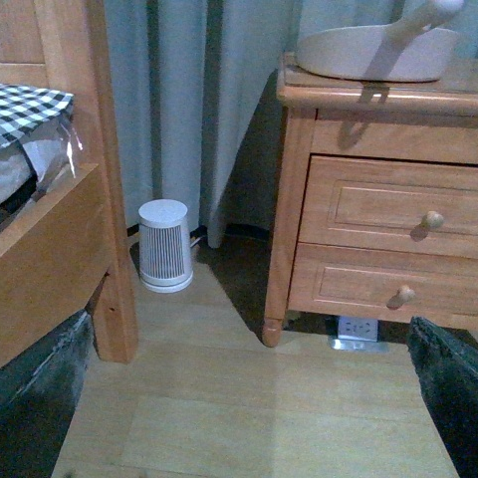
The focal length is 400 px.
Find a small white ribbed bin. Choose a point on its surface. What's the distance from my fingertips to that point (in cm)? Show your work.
Where the fingertips would meet: at (248, 328), depth ≈ 10.2 cm
Small white ribbed bin: at (165, 244), depth ≈ 88.2 cm
Forward = object depth - fingertip depth = 88.2 - 10.2 = 78.0 cm
Right of the fingertips ≈ -11.4 cm
Down from the fingertips ≈ -2.1 cm
Total distance = √(forward² + right² + down²) = √(78.0² + (-11.4)² + (-2.1)²) = 78.9 cm
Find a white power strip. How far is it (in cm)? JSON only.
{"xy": [356, 332], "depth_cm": 78.8}
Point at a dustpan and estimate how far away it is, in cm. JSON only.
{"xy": [375, 51], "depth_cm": 51.0}
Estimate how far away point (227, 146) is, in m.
0.846
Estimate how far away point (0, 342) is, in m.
0.328
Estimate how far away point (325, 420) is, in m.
0.658
